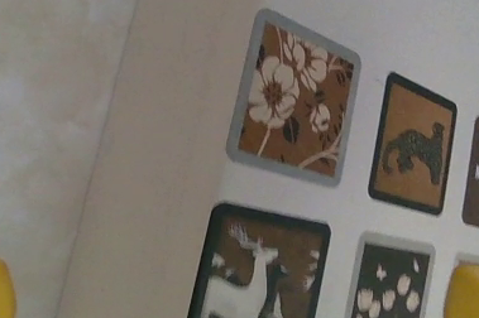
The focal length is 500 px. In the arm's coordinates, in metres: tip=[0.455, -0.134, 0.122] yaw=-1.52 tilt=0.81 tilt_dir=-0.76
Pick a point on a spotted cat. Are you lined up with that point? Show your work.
Spotted cat: at (412, 144)
Going straight down, the gripper lands at: (54, 219)
Gap right in the picture: about 0.082 m
Gap up in the picture: about 0.027 m
Picture right, in the arm's axes = (cos(yaw), sin(yaw)) = (cos(-1.52), sin(-1.52)) = (0.051, -0.999)
Picture up, in the arm's axes = (-sin(yaw), cos(yaw)) = (0.999, 0.051)
Move = gap right * picture right + gap up * picture up = 0.082 * (0.051, -0.999) + 0.027 * (0.999, 0.051) = (0.031, -0.081) m
Target = tip + move = (0.455, -0.134) + (0.031, -0.081) = (0.486, -0.215) m
Distance to move = sqrt(0.031^2 + (-0.081)^2) = 0.087 m
Lined up (within 0.02 m)? 0.087 >= 0.02, so no
